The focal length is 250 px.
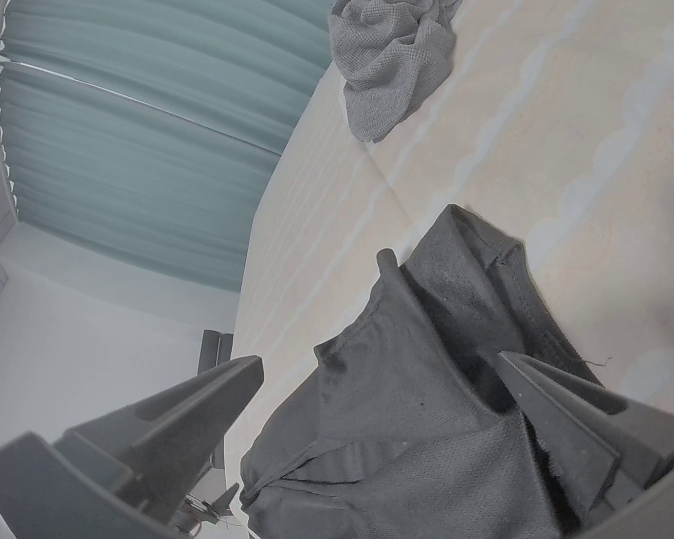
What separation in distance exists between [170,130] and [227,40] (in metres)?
0.673

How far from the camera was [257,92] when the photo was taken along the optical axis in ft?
3.994

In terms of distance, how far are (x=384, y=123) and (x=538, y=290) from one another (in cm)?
22.8

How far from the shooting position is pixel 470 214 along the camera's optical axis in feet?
0.444

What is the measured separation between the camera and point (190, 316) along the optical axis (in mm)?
2306

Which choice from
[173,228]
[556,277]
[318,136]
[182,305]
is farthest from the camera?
[182,305]

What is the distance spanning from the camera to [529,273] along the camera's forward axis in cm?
10.0

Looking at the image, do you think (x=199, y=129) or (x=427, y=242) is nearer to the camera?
(x=427, y=242)

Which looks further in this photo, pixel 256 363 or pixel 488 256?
pixel 488 256

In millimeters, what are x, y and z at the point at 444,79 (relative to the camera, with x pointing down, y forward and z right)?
(-176, 179, 96)

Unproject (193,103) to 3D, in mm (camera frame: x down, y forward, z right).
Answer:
(-944, 1218, -891)

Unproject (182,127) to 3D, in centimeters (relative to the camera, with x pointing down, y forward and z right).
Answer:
(-84.7, 132.6, -100.6)

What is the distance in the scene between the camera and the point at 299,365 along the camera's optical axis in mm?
327

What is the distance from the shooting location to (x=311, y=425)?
0.825 feet

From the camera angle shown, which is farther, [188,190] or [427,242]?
[188,190]

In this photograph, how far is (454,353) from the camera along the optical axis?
0.403ft

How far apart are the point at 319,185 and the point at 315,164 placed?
105mm

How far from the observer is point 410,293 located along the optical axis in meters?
0.150

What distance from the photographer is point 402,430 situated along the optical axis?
0.471ft

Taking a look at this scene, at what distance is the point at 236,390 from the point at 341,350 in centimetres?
15.7

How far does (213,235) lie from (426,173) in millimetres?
2228

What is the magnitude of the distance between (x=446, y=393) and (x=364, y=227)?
0.173 meters

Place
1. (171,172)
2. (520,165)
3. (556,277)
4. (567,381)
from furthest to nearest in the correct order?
(171,172)
(520,165)
(556,277)
(567,381)
